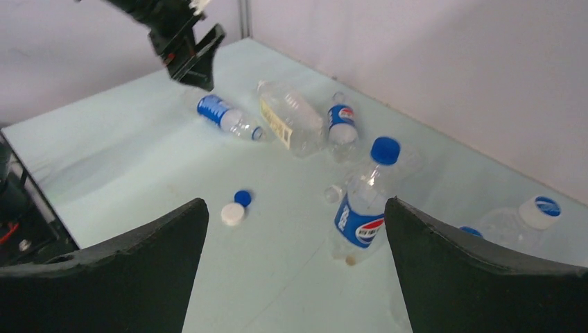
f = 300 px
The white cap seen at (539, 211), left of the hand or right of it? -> Right, that's it.
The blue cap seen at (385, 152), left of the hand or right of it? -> Right, that's it.
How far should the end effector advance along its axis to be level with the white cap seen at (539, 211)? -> 7.5cm more.
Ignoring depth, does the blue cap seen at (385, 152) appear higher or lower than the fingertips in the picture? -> The blue cap seen at (385, 152) is higher in the picture.
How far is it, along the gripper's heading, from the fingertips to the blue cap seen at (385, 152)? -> 13.4cm forward.
